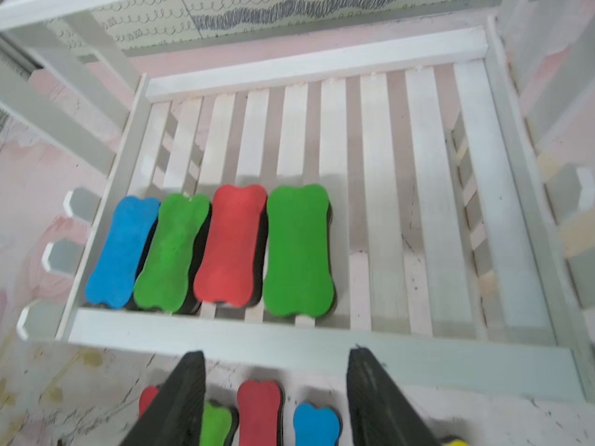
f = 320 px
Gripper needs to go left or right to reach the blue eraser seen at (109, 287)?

left

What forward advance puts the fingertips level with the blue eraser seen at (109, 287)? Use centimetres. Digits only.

9.1

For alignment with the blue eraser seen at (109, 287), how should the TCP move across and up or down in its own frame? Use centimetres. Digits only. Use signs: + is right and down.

[-10.6, 5.7]

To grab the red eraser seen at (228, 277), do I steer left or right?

left

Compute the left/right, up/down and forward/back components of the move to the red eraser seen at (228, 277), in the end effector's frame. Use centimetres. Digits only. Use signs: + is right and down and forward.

[-2.6, 3.7, 7.8]

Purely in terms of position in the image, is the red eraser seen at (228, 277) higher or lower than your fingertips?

higher

